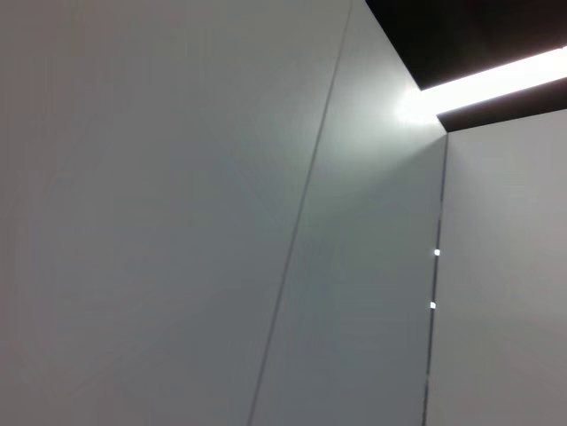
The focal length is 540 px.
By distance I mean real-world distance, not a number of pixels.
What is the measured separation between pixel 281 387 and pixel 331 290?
0.157 m

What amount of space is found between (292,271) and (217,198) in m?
0.146

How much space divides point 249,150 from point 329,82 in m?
0.226

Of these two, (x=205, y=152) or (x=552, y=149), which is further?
(x=552, y=149)

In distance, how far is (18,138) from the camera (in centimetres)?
41.0

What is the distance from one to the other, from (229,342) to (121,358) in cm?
12.8

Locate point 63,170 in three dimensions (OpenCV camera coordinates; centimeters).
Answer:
(-17.1, -3.6, 43.5)

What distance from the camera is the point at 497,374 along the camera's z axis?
845mm

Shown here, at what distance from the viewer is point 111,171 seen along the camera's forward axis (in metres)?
0.469

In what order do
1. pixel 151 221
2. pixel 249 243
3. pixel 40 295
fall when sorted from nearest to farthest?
pixel 40 295
pixel 151 221
pixel 249 243

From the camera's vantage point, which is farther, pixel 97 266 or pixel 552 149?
pixel 552 149

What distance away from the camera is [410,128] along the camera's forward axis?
0.986 m

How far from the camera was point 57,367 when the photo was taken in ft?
1.345

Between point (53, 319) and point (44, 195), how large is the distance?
9.5 cm

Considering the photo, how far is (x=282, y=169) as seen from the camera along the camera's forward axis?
0.663m

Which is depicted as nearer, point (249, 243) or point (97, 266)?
point (97, 266)

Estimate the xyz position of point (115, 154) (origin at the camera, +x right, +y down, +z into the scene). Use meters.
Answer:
(-0.142, -0.053, 0.475)

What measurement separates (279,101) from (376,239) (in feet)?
0.924

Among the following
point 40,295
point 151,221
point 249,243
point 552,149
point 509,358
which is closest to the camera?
point 40,295

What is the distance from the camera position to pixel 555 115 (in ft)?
3.273

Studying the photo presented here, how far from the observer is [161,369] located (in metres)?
0.483

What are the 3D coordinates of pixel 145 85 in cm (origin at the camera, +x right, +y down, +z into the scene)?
(-12.4, -12.2, 51.1)

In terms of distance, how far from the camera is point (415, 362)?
87.7cm
